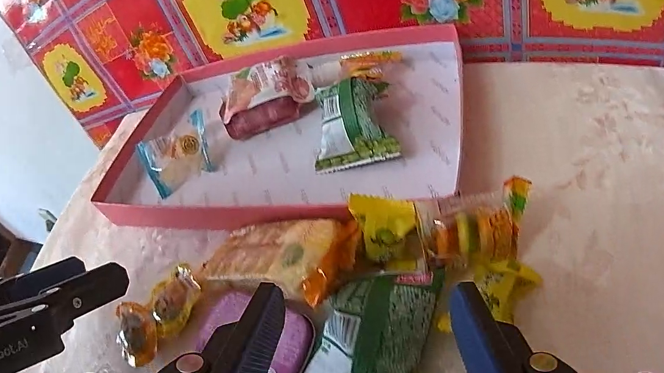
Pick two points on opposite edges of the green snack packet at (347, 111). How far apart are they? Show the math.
Actual span ≈ 5.4 cm
Edge pixels: (341, 81), (359, 165)
Span in the image = √((359 − 341)² + (165 − 81)²) = 86 px
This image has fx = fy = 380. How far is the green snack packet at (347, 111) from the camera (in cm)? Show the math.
Distance = focal length × actual span / span in the image = 380 × 5.4 / 86 = 23.9 cm
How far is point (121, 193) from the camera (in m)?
0.273
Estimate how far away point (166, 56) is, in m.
0.329
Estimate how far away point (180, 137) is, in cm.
26.3
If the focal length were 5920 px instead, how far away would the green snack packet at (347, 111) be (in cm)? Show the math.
Distance = focal length × actual span / span in the image = 5920 × 5.4 / 86 = 371.7 cm
